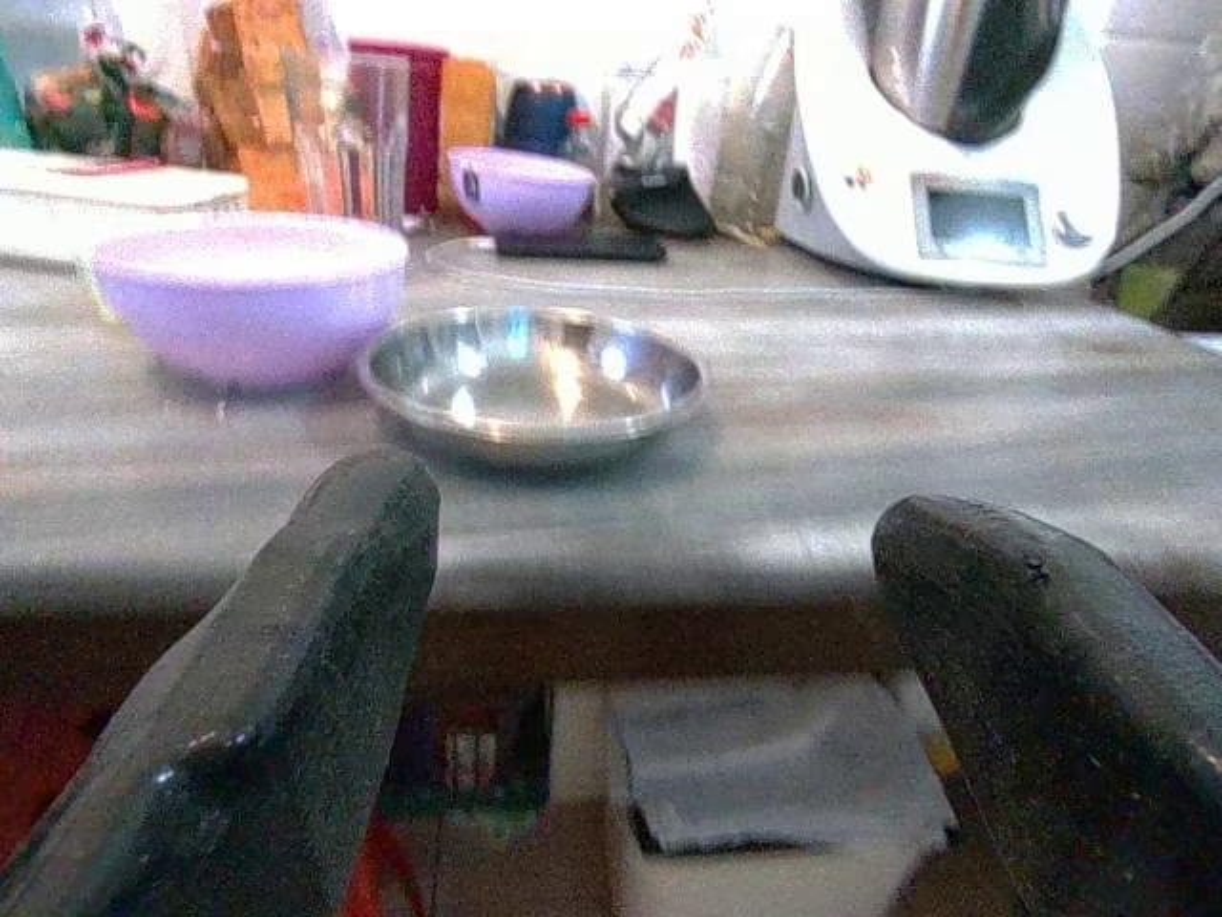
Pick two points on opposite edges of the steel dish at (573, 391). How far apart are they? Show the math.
Actual size ≈ 14.1 cm
Endpoints: (360, 378), (697, 399)
Apparent size = sqrt((697 - 360)^2 + (399 - 378)^2) = 338 px
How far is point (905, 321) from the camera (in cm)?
56.3
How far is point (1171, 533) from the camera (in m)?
0.308
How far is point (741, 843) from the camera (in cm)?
72.9
